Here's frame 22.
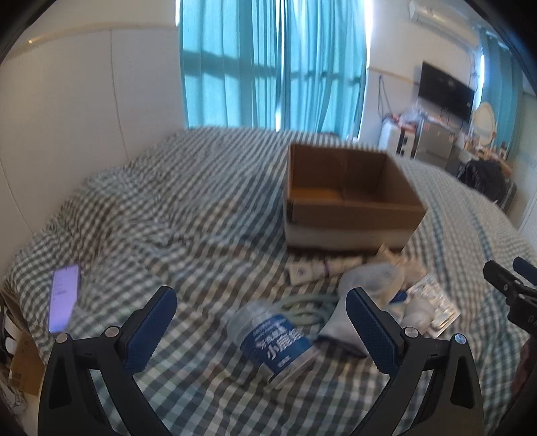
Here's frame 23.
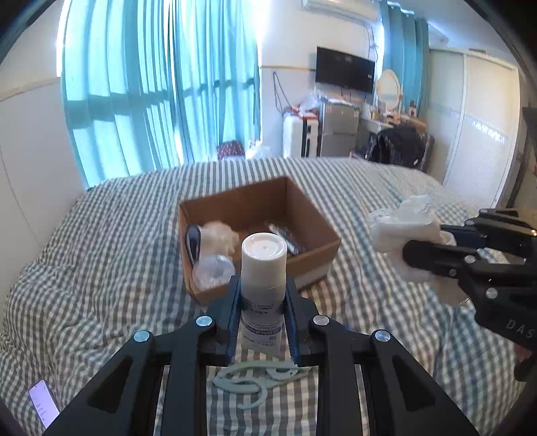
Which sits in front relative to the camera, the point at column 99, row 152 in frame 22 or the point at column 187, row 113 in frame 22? the point at column 99, row 152 in frame 22
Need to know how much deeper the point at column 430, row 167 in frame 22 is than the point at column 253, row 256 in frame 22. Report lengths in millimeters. 194 mm
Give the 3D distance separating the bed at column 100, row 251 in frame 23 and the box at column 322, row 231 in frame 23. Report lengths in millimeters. 482 mm
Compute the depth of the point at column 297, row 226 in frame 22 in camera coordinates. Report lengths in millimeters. 278 mm
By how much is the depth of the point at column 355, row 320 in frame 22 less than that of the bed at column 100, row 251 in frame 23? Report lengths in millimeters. 287 mm
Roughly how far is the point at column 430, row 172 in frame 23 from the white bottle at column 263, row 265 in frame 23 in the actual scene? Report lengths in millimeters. 2862 mm
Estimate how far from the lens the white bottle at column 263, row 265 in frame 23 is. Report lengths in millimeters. 82 mm
